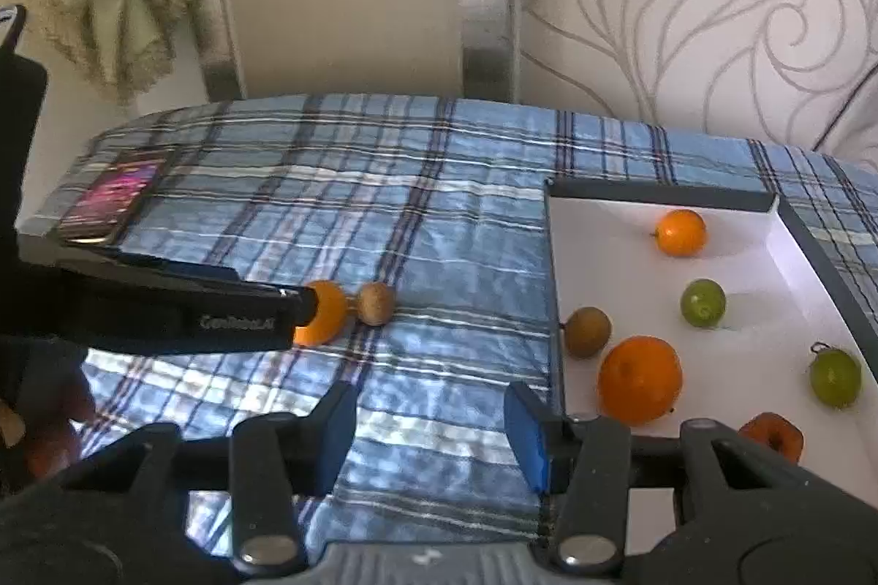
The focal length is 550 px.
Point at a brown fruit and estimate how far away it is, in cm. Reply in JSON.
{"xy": [585, 330], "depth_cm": 25.8}
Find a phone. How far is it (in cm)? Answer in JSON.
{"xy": [98, 219], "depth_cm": 39.6}
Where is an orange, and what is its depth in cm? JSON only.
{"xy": [638, 384], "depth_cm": 21.5}
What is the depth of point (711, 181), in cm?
40.6
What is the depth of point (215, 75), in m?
0.63
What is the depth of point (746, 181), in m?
0.41
